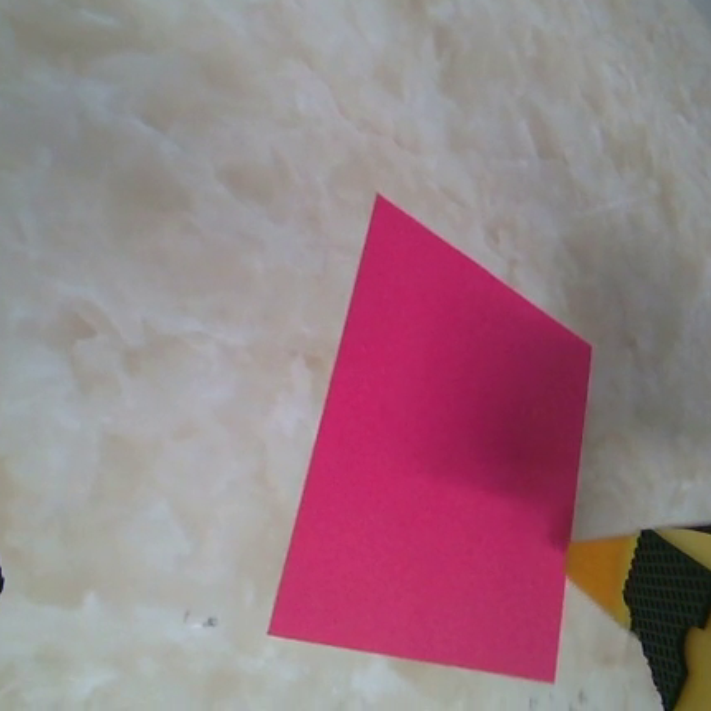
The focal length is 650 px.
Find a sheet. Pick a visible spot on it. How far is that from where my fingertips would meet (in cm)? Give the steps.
Where the fingertips would meet: pixel (313, 557), depth ≈ 9.4 cm
Sheet: pixel (451, 462), depth ≈ 30.6 cm
Forward = object depth − fingertip depth = 30.6 − 9.4 = 21.2 cm
Right of the fingertips ≈ 6.7 cm
Down from the fingertips ≈ 3.3 cm
Distance = √(forward² + right² + down²) = √(21.2² + 6.7² + 3.3²) = 22.5 cm
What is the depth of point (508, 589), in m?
0.321
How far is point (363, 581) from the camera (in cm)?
26.6
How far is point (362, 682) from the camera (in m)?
0.259
